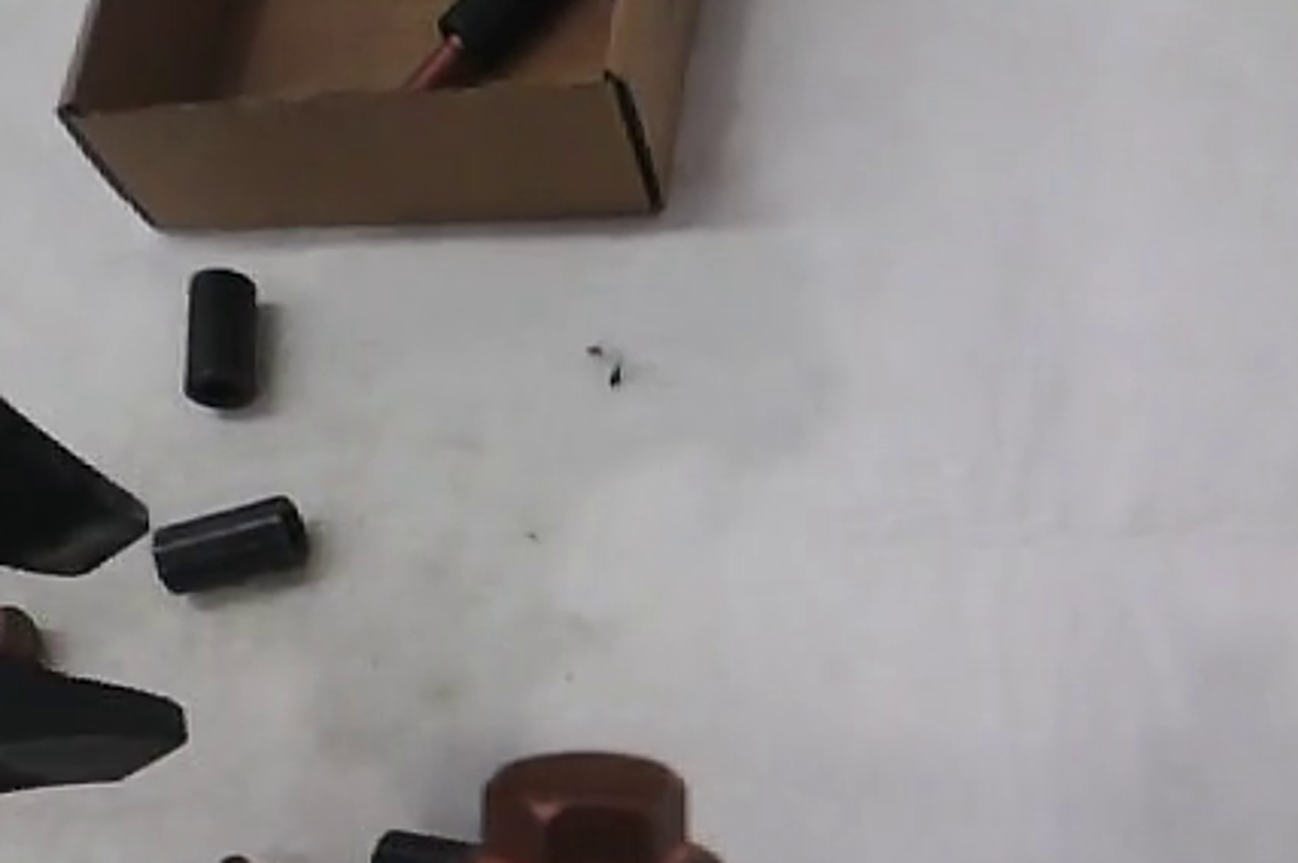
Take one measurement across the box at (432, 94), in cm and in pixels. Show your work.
True size ≈ 15.8 cm
Edge pixels: (62, 94), (682, 94)
Size in the image = 682 - 62 = 620 px
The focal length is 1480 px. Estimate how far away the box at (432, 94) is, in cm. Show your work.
Depth = focal length · true size / size in the image = 1480 · 15.8 / 620 = 37.7 cm
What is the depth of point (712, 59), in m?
0.400
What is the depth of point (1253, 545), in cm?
31.7
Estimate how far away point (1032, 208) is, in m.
0.360
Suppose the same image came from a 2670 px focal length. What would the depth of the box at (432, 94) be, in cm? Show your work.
Depth = focal length · true size / size in the image = 2670 · 15.8 / 620 = 68.0 cm
